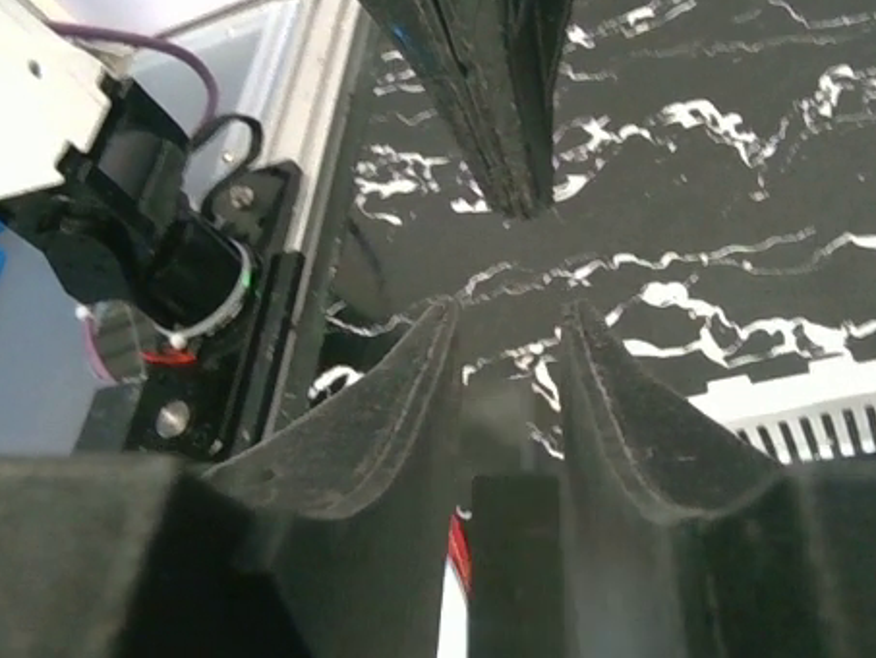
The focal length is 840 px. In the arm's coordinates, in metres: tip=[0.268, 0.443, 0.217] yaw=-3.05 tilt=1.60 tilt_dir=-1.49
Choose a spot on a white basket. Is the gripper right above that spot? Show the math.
White basket: pixel (863, 409)
Going straight down, the gripper lands at: (730, 612)
Offset right in the image ≈ 0.060 m
Offset up in the image ≈ 0.049 m
Image right, in the arm's axes = (cos(yaw), sin(yaw)) = (cos(-3.05), sin(-3.05)) = (-0.996, -0.091)
Image up, in the arm's axes = (-sin(yaw), cos(yaw)) = (0.091, -0.996)
Move = offset right × image right + offset up × image up = 0.060 × (-0.996, -0.091) + 0.049 × (0.091, -0.996) = (-0.055, -0.054) m
Goal = tip + move = (0.268, 0.443) + (-0.055, -0.054) = (0.213, 0.389) m
Distance to move = √((-0.055)² + (-0.054)²) = 0.077 m
Lined up (within 0.02 m)? 0.077 ≥ 0.02, so no
